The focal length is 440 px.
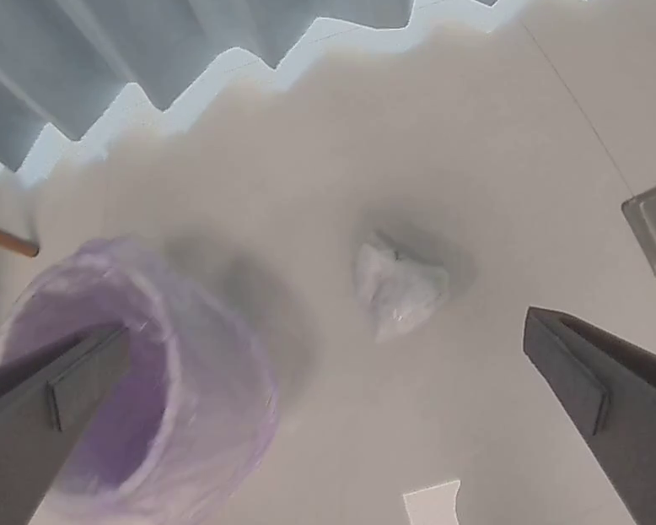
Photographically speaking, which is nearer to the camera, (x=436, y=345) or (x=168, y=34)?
(x=436, y=345)

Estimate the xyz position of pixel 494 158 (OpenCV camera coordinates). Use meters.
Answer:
(0.238, -0.139, 0.586)

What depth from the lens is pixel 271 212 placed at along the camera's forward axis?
65.0 centimetres

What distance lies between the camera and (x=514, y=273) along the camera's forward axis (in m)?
0.543

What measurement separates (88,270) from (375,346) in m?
0.343

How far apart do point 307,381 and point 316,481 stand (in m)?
0.123

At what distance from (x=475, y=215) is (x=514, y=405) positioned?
9.61 inches

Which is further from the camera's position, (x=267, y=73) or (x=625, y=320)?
(x=267, y=73)

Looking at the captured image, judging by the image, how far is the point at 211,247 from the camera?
2.162ft

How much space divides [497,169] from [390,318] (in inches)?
10.20

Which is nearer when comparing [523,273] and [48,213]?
[523,273]

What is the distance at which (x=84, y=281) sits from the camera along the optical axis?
405 millimetres

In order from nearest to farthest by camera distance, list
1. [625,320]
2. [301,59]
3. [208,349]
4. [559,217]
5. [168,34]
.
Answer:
[208,349] → [625,320] → [559,217] → [168,34] → [301,59]

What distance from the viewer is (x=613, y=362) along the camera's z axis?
7.6 centimetres

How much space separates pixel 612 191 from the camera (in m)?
0.531

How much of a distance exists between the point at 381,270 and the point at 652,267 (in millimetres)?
350

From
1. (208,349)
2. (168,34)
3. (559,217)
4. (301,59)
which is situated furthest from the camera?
(301,59)

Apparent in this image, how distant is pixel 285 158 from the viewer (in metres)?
0.671

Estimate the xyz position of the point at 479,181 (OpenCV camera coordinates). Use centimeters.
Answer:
(21.1, -10.4, 58.4)

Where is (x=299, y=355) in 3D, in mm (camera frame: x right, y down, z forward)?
(-36, 121, 584)

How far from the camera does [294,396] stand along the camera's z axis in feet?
1.880

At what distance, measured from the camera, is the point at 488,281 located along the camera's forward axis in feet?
1.804

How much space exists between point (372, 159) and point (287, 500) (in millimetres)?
470
